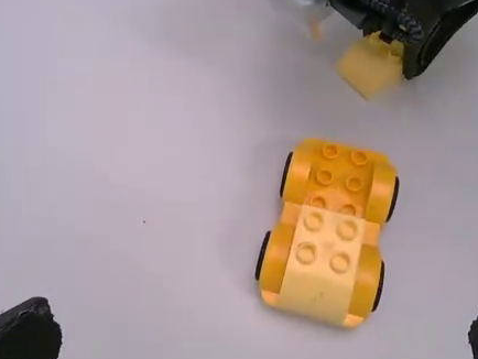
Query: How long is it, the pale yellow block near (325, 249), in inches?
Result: 1.9 in
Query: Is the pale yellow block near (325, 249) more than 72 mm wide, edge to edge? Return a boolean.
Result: false
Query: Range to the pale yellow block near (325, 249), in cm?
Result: 19.7 cm
